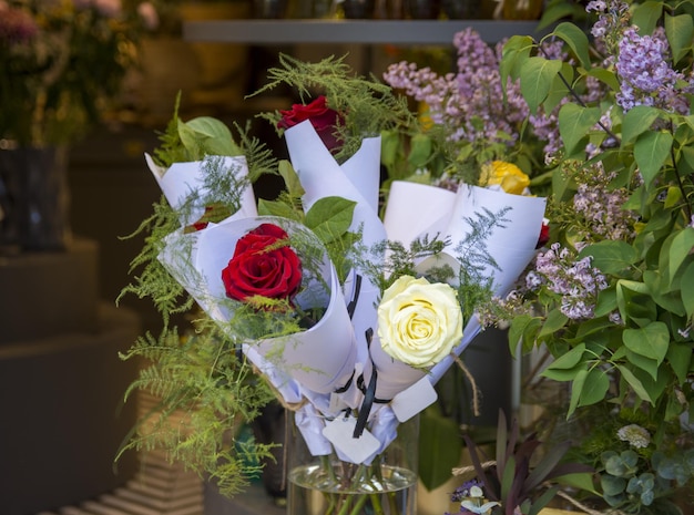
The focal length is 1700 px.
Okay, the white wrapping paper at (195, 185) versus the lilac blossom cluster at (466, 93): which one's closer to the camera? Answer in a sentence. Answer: Weighing the white wrapping paper at (195, 185) against the lilac blossom cluster at (466, 93) for camera distance, the nearer is the white wrapping paper.
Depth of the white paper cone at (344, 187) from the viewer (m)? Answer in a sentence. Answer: Measured from the camera, the white paper cone at (344, 187) is 1.5 meters away.
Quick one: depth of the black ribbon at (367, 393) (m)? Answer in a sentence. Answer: The black ribbon at (367, 393) sits 1.4 meters from the camera.
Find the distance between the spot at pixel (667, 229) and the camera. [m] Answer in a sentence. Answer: The spot at pixel (667, 229) is at a depth of 1.4 meters.
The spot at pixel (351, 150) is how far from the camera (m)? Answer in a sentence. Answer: In this image, the depth of the spot at pixel (351, 150) is roughly 1.5 meters.
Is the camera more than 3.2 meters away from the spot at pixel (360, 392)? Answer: No.
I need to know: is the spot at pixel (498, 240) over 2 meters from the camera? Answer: No.
